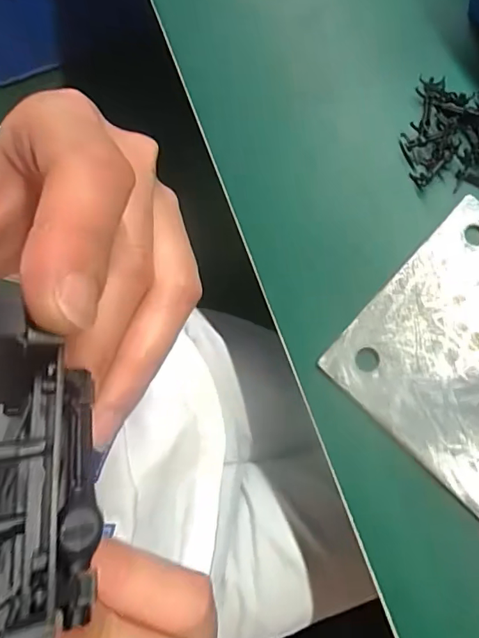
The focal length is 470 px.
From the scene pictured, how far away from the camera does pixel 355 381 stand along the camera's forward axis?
1.175ft

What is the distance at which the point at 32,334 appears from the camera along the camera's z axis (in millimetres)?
109

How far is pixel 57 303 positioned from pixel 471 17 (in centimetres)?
51.9

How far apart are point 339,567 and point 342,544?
0.019 m

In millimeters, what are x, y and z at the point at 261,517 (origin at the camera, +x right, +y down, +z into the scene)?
(34, 185, 505)

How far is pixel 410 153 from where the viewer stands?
0.384m

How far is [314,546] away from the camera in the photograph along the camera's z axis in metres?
0.500

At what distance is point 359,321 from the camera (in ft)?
1.203

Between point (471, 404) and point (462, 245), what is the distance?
0.127 m

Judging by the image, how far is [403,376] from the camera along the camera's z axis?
0.350 m

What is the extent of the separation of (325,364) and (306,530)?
224 mm

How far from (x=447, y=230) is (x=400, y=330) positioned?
0.096 m

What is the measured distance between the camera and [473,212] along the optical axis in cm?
36.0

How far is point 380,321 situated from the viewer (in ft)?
1.189

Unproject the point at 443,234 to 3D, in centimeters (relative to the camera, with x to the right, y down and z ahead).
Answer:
(17.6, -7.3, 36.2)

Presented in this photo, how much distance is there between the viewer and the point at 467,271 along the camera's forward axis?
353mm

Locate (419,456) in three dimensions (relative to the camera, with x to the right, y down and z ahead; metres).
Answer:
(0.135, 0.096, 0.337)

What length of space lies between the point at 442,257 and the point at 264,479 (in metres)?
0.299
